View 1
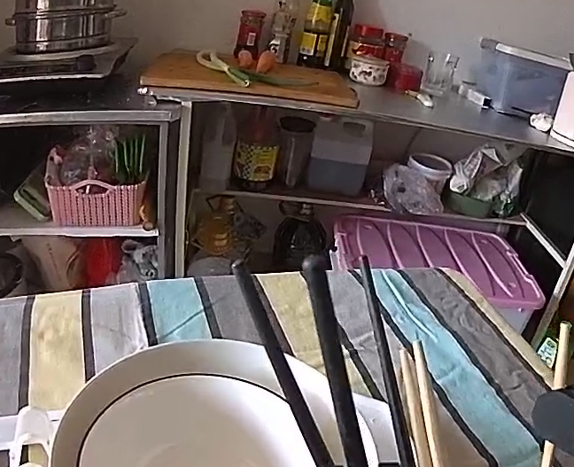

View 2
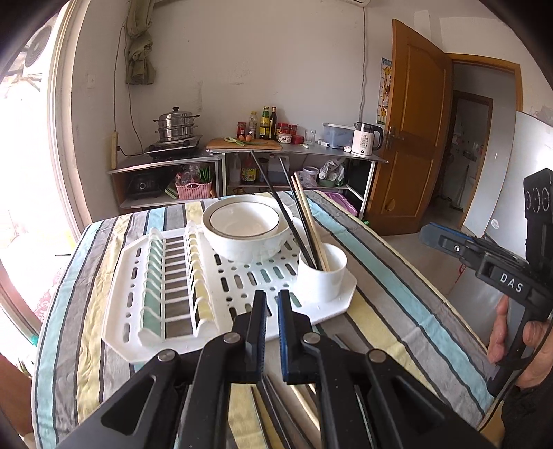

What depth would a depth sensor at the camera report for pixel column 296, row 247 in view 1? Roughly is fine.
5 ft
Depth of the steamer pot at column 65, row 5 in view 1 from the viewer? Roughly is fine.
3 ft
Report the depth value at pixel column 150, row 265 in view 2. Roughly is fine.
1 ft
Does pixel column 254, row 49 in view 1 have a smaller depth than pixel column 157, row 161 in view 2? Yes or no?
no
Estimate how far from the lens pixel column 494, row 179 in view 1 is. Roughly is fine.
5 ft
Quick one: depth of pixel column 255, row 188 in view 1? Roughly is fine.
5 ft
